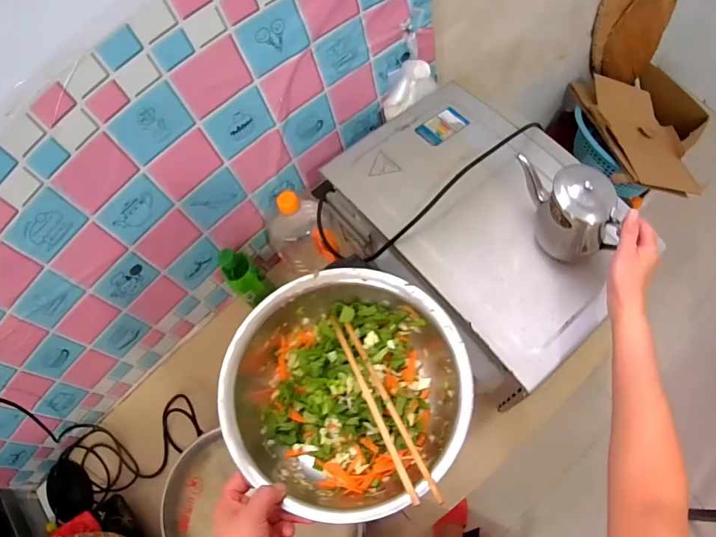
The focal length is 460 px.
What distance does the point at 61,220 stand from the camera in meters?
0.512

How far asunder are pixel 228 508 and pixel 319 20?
62.4 cm

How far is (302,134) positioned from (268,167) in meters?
0.079

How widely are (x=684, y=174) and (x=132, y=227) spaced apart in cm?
150.3

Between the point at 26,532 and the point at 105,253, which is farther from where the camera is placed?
the point at 26,532

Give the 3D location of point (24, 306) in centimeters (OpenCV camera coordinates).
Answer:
(-49.6, 4.1, 54.8)

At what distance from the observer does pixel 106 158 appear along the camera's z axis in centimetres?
51.2

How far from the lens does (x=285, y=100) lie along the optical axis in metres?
0.662

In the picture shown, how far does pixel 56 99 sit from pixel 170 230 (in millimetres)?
318

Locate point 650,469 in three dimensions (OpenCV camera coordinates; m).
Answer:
(0.261, 0.170, 0.315)

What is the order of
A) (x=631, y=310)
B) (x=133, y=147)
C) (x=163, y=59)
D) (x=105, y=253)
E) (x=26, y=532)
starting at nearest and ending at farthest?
(x=631, y=310), (x=163, y=59), (x=133, y=147), (x=105, y=253), (x=26, y=532)

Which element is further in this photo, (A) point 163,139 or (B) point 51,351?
(B) point 51,351

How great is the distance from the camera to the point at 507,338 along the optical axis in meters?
0.549

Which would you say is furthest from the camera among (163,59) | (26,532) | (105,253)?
(26,532)

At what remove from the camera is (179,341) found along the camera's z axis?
907 mm

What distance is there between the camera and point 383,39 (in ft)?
2.339

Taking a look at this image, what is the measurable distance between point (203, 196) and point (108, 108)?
0.246 m

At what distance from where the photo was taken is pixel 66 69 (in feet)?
1.274

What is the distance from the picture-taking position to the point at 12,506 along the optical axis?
68.1cm

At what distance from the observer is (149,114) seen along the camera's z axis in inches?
20.36

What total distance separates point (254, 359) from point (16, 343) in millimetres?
429

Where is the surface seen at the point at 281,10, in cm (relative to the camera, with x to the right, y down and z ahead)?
(-10.1, -34.9, 53.8)

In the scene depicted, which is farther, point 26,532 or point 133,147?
point 26,532
